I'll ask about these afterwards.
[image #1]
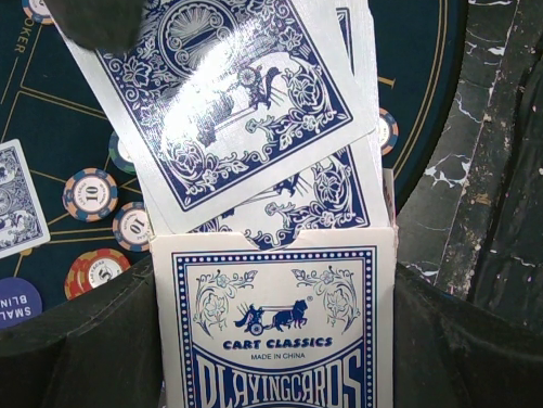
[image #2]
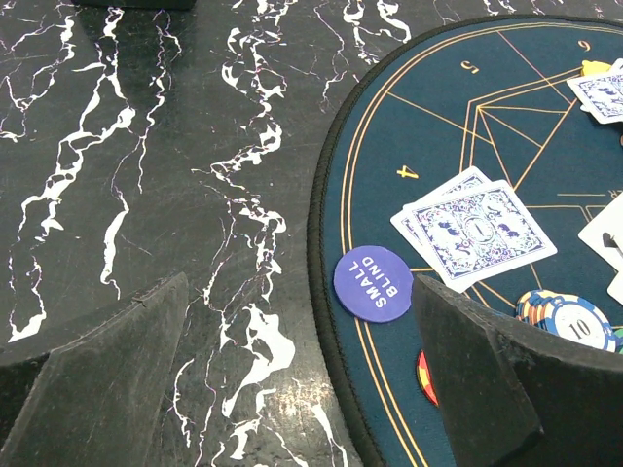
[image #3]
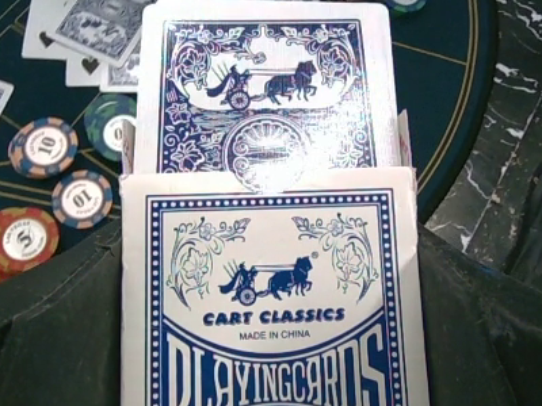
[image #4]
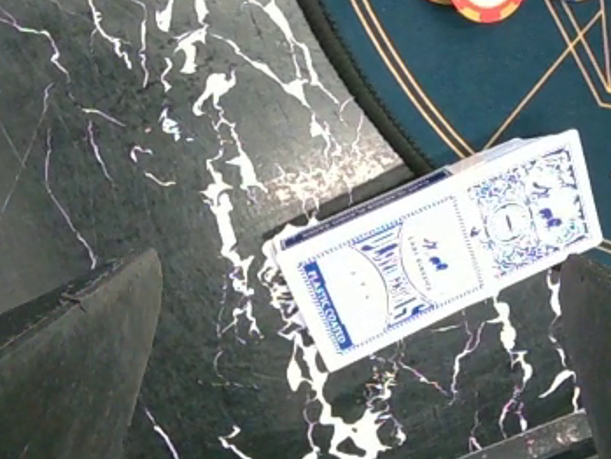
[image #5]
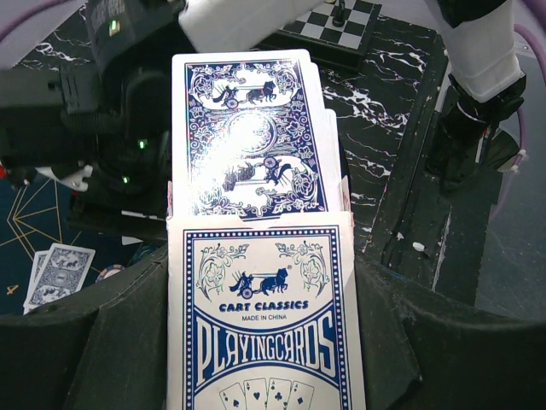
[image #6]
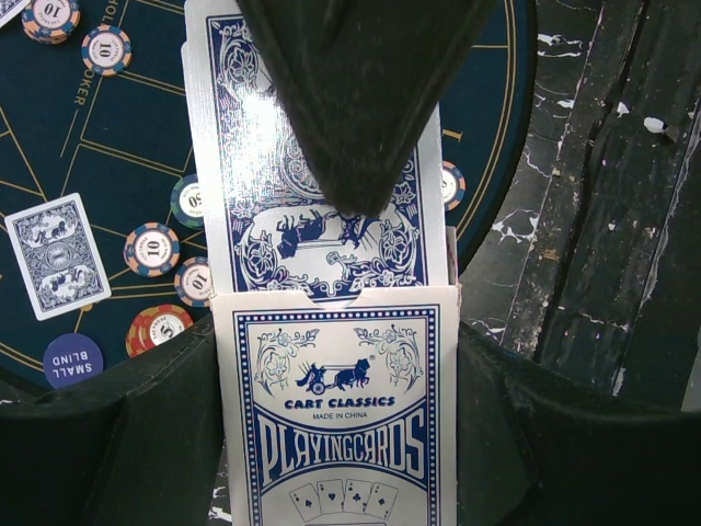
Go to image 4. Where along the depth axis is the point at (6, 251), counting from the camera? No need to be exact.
300 millimetres
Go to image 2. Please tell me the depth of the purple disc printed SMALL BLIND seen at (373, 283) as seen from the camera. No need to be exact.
220 millimetres
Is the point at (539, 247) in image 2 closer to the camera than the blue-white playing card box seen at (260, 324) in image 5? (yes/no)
no
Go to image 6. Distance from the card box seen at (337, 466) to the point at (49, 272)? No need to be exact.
326 millimetres
